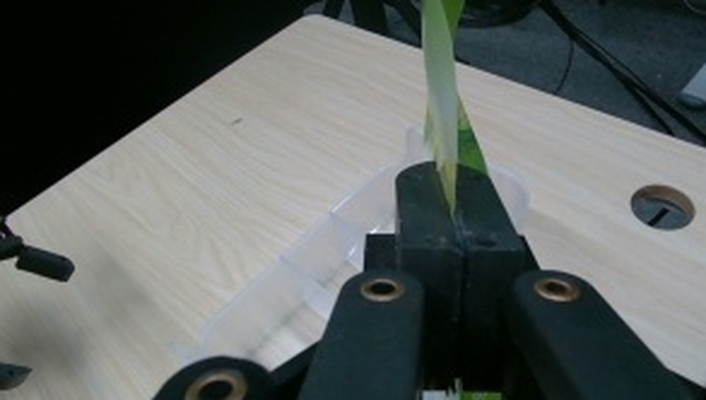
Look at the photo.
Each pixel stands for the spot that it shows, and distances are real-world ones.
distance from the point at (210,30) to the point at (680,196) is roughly 107.2 cm
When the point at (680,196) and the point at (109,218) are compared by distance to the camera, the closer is the point at (680,196).
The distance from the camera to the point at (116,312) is 48.3 cm.
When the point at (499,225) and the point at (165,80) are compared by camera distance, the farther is the point at (165,80).
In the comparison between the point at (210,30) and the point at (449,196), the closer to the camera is the point at (449,196).
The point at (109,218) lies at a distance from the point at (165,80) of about 67.4 cm.
